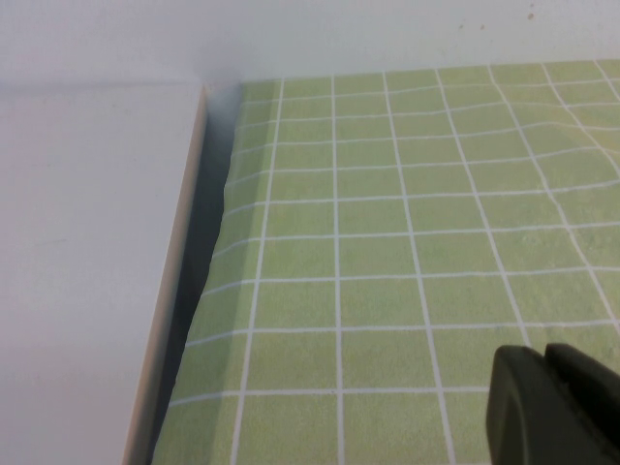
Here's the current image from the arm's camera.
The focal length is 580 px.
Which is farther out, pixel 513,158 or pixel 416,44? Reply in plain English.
Pixel 416,44 is the more distant one.
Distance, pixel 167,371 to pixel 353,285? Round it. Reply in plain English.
It's about 0.12 meters.
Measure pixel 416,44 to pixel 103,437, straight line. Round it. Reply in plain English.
The distance is about 0.43 meters.
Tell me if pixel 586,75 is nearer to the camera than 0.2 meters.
no
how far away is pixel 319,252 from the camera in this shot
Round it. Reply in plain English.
The camera is 0.37 meters from pixel 319,252.
